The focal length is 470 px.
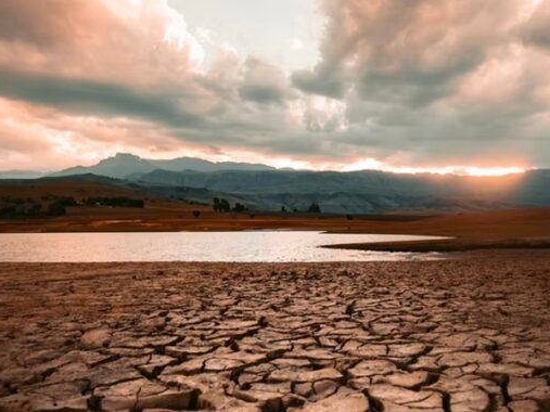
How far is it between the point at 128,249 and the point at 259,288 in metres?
23.2

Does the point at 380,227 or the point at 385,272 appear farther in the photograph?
the point at 380,227

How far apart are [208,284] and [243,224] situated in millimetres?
58845

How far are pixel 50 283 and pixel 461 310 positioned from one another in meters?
10.2

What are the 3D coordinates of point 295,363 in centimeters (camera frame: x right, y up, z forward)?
(22, -163, 490)

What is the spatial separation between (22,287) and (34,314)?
4.25 meters

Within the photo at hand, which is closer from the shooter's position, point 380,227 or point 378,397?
point 378,397

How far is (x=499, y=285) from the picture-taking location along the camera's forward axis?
412 inches

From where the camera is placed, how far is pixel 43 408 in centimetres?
394

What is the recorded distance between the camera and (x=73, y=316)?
313 inches

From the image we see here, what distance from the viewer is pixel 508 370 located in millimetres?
4414

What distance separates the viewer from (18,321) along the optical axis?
7.56 metres

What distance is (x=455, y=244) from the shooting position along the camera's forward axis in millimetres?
26389

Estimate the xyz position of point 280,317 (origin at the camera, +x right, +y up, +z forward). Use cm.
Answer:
(9, -175, 745)

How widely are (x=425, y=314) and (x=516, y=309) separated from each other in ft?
5.46

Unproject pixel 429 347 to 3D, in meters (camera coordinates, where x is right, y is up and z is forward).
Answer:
(1.78, -1.64, 5.35)

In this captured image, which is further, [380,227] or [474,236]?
[380,227]

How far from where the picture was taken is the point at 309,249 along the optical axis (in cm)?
2968

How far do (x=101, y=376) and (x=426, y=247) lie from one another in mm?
23756

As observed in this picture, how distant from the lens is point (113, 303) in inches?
364

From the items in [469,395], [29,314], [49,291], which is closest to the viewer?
[469,395]

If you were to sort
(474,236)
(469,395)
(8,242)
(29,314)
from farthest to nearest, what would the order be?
1. (8,242)
2. (474,236)
3. (29,314)
4. (469,395)

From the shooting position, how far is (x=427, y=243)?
93.9 ft
